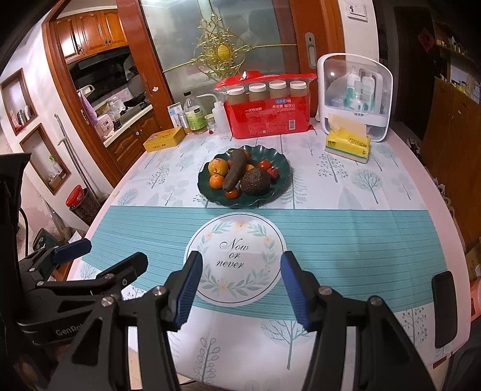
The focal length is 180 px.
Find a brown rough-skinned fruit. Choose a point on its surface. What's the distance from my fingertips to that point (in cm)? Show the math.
Where the fingertips would meet: pixel (242, 257), depth ≈ 12.9 cm
Brown rough-skinned fruit: pixel (256, 181), depth ≈ 39.2 cm
Forward = object depth - fingertip depth = 39.2 - 12.9 = 26.3 cm
Right of the fingertips ≈ 3.1 cm
Down from the fingertips ≈ -9.2 cm
Straight-line distance = √(forward² + right² + down²) = √(26.3² + 3.1² + (-9.2)²) = 28.0 cm
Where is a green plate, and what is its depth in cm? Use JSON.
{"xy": [259, 152], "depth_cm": 52.5}
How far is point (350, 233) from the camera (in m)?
0.319
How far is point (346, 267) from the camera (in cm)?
27.8
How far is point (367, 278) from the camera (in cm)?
25.2
